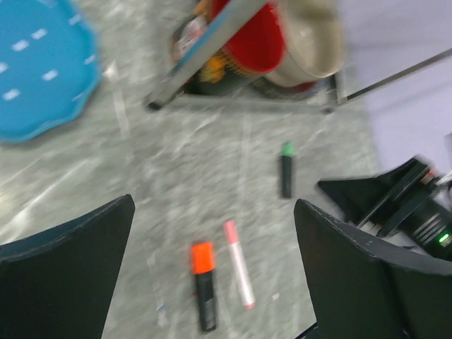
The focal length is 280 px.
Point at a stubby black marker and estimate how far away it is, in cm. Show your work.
Position in the image: (287, 150)
Opposite edges: (285, 198), (287, 142)
Size in pixels = √((287 − 285)² + (198 − 142)²) = 56 px
Actual size ≈ 9.9 cm
Distance from the camera = focal length × actual size ÷ size in pixels = 280 × 9.9 ÷ 56 = 49.5 cm
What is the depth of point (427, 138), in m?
0.632
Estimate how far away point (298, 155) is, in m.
0.506
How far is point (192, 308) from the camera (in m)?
0.337
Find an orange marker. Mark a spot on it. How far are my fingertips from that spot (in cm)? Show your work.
Where the fingertips would meet: pixel (214, 204), depth ≈ 14.9 cm
Orange marker: pixel (203, 259), depth ≈ 34.1 cm
Ahead = object depth − fingertip depth = 34.1 − 14.9 = 19.2 cm
Right of the fingertips ≈ -2.1 cm
Down from the fingertips ≈ 9.1 cm
Total distance = √(ahead² + right² + down²) = √(19.2² + (-2.1)² + 9.1²) = 21.4 cm
